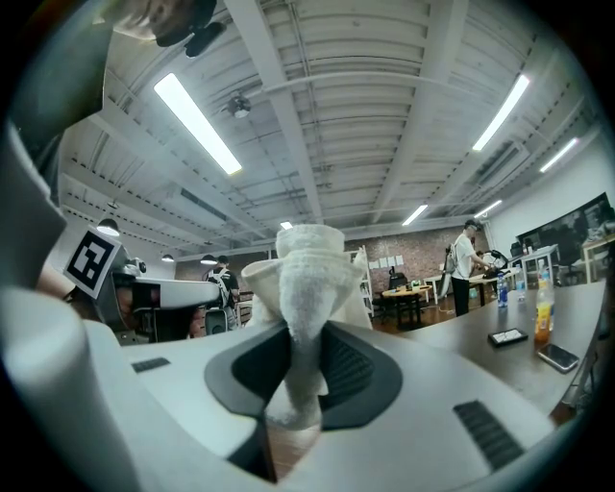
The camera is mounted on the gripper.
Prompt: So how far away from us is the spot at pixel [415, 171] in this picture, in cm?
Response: About 246.9 centimeters

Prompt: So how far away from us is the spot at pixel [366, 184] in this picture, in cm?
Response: About 291.9 centimeters

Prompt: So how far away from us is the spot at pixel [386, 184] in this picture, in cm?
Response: About 274.0 centimeters

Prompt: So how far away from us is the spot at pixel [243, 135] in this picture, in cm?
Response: About 163.1 centimeters

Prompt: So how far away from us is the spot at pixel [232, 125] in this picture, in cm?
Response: About 144.2 centimeters

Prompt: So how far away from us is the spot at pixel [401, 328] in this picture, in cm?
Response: About 242.5 centimeters

